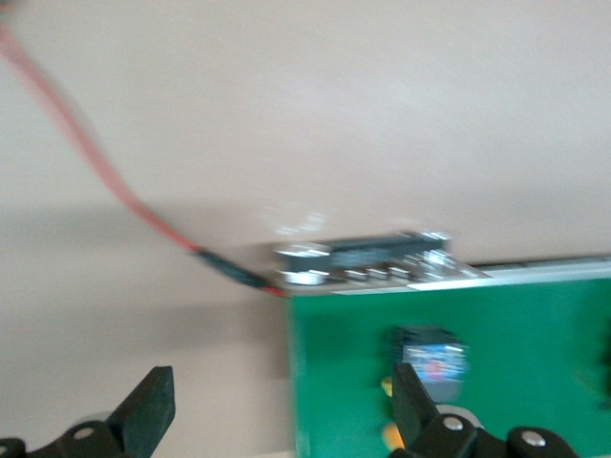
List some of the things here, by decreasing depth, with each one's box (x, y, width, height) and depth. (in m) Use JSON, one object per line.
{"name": "green board", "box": [289, 279, 322, 179], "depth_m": 0.257}
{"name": "red cable", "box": [0, 27, 201, 224], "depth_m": 0.242}

